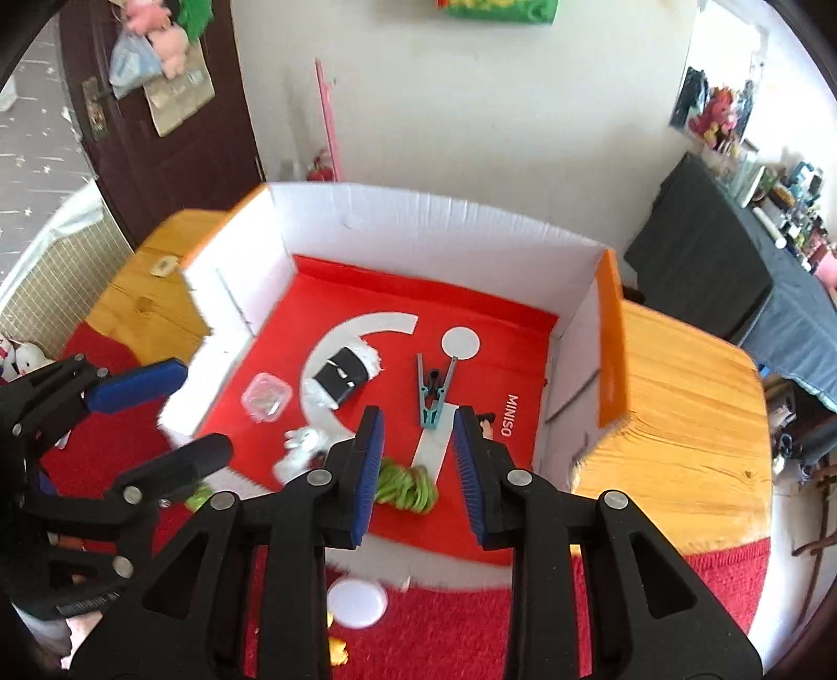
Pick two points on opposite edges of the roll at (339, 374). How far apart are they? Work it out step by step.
Real size ~ 3.2 cm
Edge pixels: (327, 360), (354, 392)
Apparent size = sqrt((354 - 327)**2 + (392 - 360)**2) = 42 px
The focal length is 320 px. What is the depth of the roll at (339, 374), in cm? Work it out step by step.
Depth = focal length * real size / apparent size = 320 * 3.2 / 42 = 24.4 cm
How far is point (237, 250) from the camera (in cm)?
22.6
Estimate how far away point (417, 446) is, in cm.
22.6
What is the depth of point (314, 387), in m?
0.229
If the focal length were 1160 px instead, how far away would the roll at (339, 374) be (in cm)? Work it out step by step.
Depth = focal length * real size / apparent size = 1160 * 3.2 / 42 = 88.4 cm
